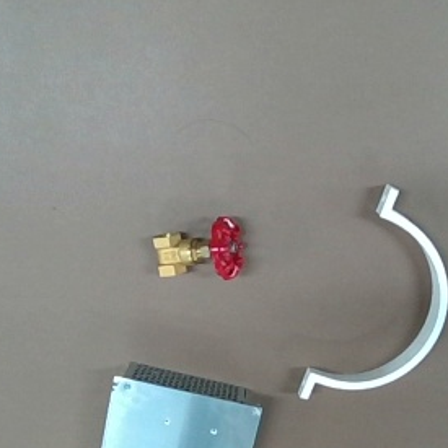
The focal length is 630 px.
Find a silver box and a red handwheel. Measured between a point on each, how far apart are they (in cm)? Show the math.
Silver box: pixel (181, 430), depth ≈ 54.8 cm
Red handwheel: pixel (227, 246), depth ≈ 50.8 cm
Difference in the image plane ≈ 16.2 cm
Depth difference = 54.8 - 50.8 = 4.0 cm
Total distance = √(difference in the image plane² + depth difference²) = √(16.2² + 4.0²) = 16.7 cm
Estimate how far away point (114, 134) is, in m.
0.525
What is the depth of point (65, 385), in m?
0.578
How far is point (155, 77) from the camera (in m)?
0.515
